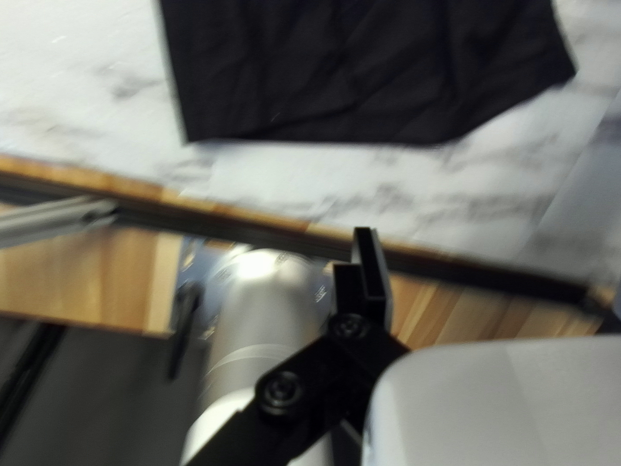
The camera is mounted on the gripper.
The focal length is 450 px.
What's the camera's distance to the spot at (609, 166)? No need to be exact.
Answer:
~407 mm.
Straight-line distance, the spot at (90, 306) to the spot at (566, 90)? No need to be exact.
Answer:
~481 mm.
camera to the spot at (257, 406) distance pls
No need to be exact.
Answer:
~94 mm.
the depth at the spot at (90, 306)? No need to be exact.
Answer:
~461 mm.
